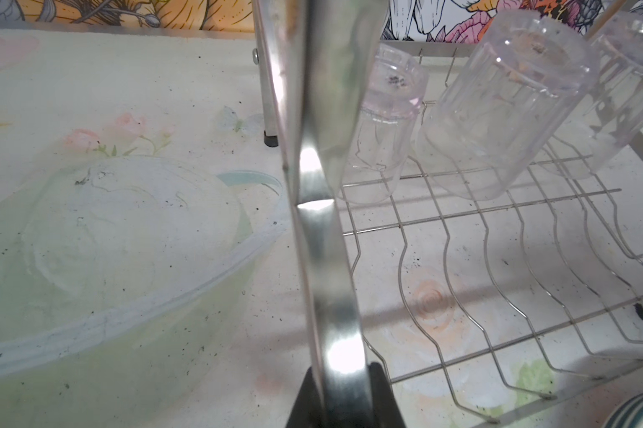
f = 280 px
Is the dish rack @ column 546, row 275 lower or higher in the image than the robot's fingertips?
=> higher
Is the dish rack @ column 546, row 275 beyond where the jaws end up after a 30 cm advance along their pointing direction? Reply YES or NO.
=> NO
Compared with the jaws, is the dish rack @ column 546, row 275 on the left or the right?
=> right
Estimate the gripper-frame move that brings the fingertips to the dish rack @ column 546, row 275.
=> right 18.8 cm, then down 7.0 cm, then forward 14.7 cm
